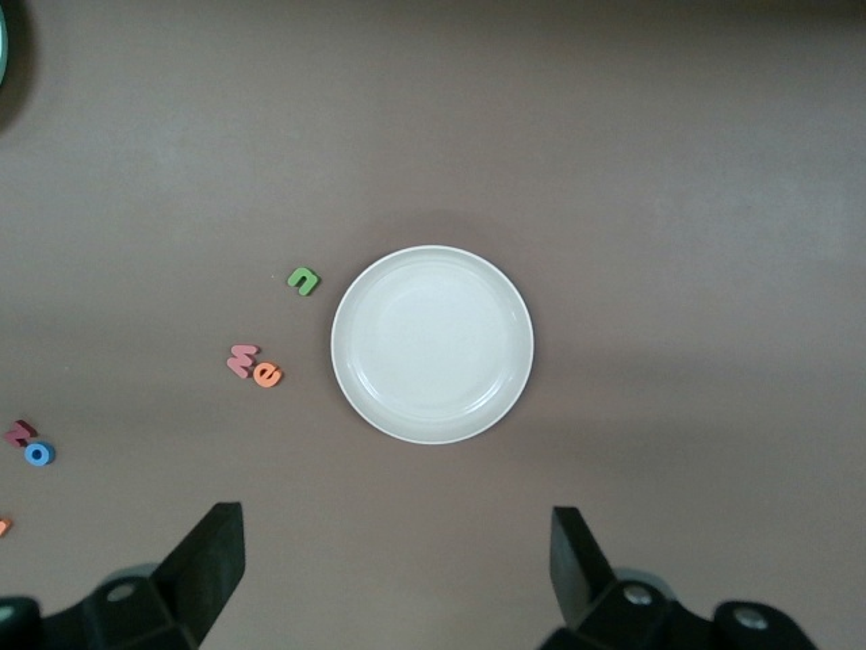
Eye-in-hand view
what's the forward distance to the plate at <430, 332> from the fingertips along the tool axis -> 369 millimetres.
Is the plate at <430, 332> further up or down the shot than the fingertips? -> Up.
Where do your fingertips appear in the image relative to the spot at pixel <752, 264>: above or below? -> Below.
